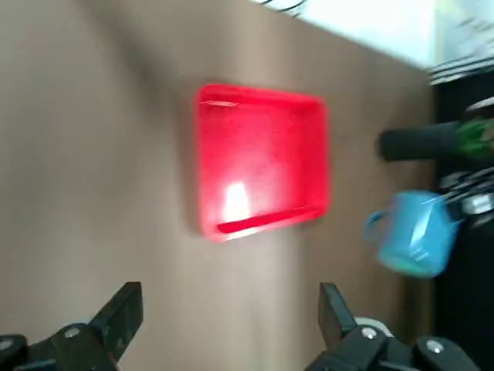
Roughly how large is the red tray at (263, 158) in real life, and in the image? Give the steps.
Physical span ≈ 26.3 cm
Edge pixels: (260, 89), (264, 229)
Span in pixels = sqrt((264 - 260)^2 + (229 - 89)^2) = 140 px
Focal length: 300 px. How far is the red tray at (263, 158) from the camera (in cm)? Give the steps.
Depth = focal length * physical span / span in pixels = 300 * 26.3 / 140 = 56.4 cm
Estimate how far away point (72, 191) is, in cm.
39.5
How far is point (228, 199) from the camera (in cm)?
56.4
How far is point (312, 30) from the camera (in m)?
0.700
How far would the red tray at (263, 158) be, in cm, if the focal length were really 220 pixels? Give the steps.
Depth = focal length * physical span / span in pixels = 220 * 26.3 / 140 = 41.3 cm
